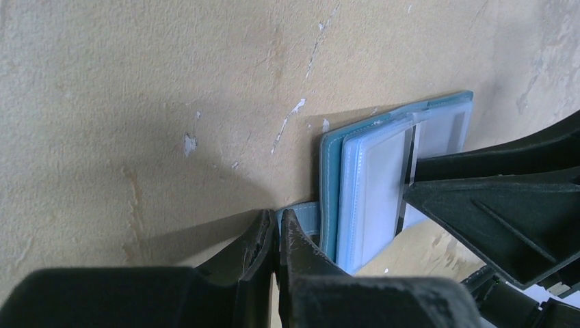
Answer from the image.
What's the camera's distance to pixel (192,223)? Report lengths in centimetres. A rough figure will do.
About 13 centimetres.
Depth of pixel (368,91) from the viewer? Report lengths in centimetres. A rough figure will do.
It's roughly 17 centimetres from the lens.
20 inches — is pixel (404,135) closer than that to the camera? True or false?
true
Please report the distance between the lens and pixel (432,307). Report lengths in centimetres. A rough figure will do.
Roughly 3 centimetres.
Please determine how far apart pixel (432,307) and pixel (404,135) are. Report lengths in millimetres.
The distance is about 159 millimetres.
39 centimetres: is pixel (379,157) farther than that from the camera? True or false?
false
